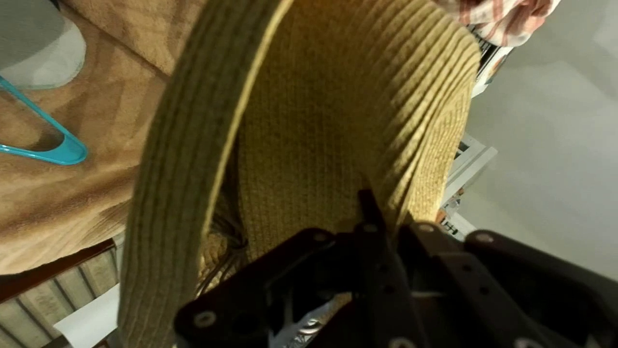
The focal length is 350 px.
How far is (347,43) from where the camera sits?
12.8 cm

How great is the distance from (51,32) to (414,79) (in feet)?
1.353

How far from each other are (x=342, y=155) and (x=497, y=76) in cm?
245.5

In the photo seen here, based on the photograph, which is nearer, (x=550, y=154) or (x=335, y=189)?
(x=335, y=189)

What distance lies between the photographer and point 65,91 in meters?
0.435

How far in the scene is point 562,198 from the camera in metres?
2.296

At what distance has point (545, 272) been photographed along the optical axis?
0.102 meters

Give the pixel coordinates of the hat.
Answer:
[299,135]

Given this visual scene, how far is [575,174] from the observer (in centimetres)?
215.5

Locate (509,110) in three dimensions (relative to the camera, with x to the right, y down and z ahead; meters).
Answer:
(1.271, -0.419, 2.280)

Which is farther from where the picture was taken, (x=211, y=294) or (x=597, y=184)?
(x=597, y=184)

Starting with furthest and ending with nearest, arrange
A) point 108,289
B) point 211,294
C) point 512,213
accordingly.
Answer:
1. point 512,213
2. point 108,289
3. point 211,294

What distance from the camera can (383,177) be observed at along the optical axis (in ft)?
0.412

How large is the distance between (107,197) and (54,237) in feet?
0.370

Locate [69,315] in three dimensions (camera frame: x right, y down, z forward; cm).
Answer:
(-87.9, 51.0, 129.0)

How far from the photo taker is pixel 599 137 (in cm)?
196.0

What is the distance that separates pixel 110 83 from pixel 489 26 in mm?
493

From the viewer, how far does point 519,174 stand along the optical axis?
2448 millimetres
